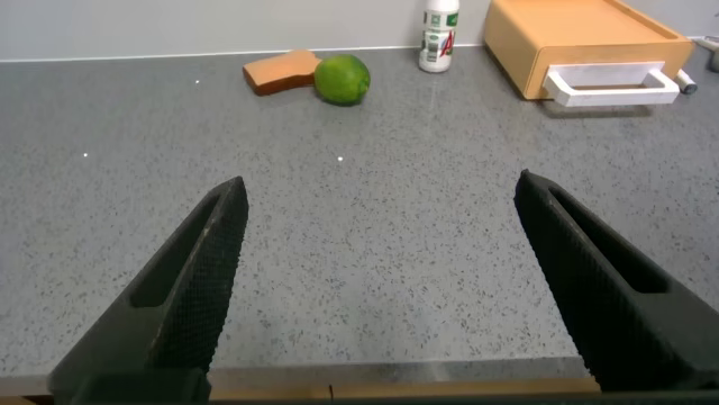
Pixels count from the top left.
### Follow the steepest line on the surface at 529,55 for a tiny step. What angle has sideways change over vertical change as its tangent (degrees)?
0

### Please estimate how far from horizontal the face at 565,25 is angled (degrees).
1

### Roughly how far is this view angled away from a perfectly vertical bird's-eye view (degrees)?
45

